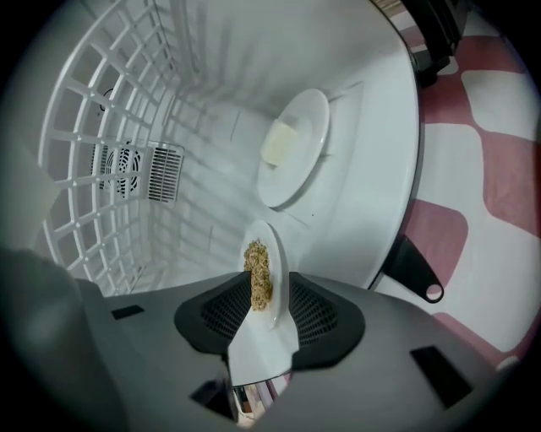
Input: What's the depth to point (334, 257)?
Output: About 8.1 cm
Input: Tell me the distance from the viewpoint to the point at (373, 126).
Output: About 6.3 cm
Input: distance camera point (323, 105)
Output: About 8.8 cm
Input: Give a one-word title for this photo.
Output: Plates
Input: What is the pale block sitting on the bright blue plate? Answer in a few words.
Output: The plate is white, not blue
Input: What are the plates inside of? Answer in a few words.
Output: A white, box-like space
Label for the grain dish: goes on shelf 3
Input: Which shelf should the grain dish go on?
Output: The grain dish should go on shelf 3.
